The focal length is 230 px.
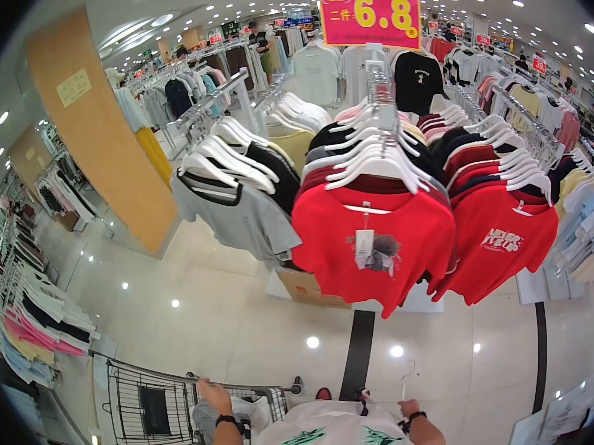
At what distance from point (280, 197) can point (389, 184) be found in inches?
11.72

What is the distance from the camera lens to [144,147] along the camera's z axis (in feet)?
5.406

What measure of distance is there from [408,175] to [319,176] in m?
0.206

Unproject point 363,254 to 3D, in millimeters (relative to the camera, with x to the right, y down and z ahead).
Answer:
(188, 93, 628)

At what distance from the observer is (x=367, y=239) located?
0.572m

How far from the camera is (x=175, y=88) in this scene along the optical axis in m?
1.844

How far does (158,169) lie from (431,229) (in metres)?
2.277

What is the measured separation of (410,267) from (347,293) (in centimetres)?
33.9

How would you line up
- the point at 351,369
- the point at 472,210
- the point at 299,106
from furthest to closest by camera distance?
the point at 351,369, the point at 299,106, the point at 472,210

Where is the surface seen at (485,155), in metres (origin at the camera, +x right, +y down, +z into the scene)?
(0.536, -0.192, 0.465)

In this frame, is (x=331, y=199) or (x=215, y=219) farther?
(x=215, y=219)

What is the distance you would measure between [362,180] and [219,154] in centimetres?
36.1

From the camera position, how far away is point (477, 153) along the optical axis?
1.583 ft

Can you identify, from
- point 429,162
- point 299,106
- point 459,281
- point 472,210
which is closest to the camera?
point 472,210

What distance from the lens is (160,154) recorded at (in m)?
1.785

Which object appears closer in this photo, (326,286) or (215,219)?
(215,219)

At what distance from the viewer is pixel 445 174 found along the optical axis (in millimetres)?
593

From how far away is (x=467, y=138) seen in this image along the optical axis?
0.548 meters

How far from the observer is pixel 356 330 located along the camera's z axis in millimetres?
1306

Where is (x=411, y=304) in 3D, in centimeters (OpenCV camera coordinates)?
(72.1, 52.5, 124.8)

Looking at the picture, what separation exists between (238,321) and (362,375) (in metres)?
0.900

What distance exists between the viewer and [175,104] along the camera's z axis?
2055 mm

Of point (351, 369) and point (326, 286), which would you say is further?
point (351, 369)
